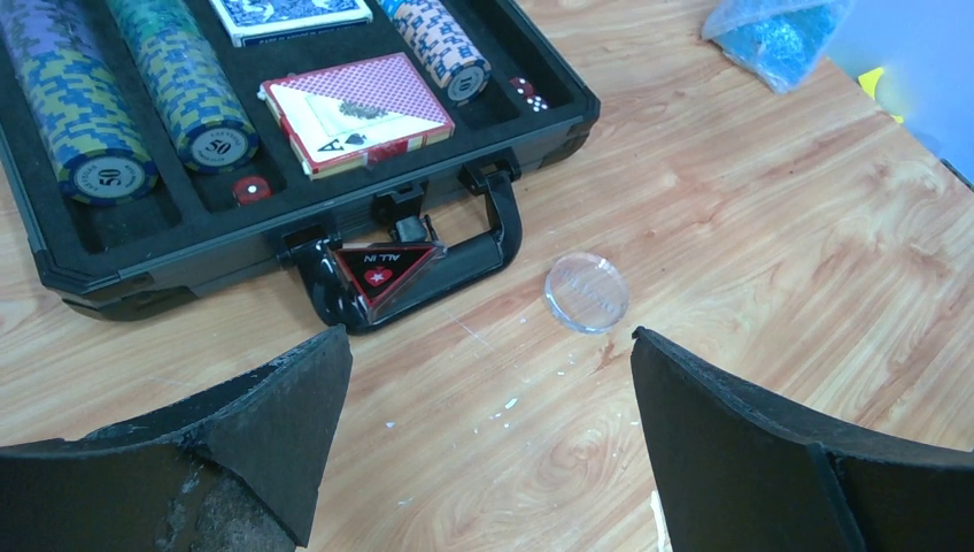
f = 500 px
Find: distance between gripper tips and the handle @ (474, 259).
Approx. 157 mm

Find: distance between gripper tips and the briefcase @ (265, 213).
Approx. 160 mm

